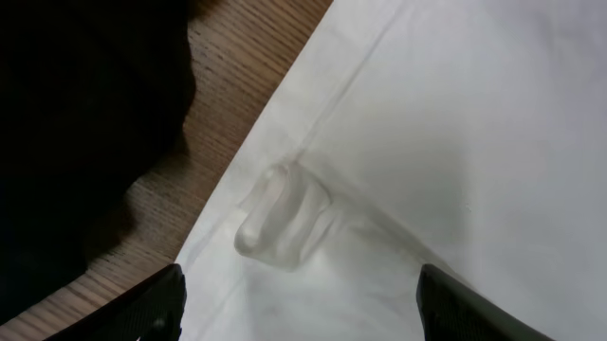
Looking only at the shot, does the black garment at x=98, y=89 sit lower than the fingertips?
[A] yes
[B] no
[B] no
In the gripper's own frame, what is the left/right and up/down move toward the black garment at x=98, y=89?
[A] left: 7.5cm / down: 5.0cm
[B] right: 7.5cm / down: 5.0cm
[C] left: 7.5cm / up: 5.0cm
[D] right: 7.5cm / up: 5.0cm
[C] left: 7.5cm / up: 5.0cm
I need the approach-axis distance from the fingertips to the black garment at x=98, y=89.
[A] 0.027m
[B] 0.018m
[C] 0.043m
[C] 0.043m
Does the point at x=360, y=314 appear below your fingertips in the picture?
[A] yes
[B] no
[A] yes
